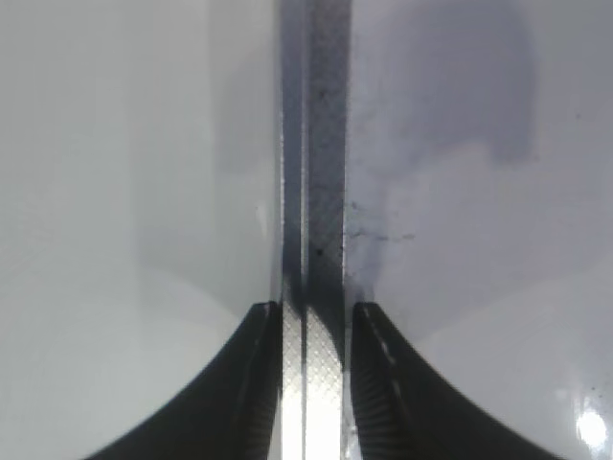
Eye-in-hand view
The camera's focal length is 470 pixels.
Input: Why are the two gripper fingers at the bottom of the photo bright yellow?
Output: They aren't yellow; they're black.
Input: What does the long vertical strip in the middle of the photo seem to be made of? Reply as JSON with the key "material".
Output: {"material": "metal"}
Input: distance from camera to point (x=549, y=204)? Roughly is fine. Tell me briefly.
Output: Depth: 5 in.
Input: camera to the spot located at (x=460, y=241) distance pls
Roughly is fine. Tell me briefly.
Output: 5 in from the camera.
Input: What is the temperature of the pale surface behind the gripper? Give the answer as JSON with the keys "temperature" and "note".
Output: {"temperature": null, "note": "The photo can't show how warm or cold the surface is."}
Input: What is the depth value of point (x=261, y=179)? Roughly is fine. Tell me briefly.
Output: Looks like 5 in.
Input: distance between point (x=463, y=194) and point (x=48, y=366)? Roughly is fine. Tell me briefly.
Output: Just about 5 in.
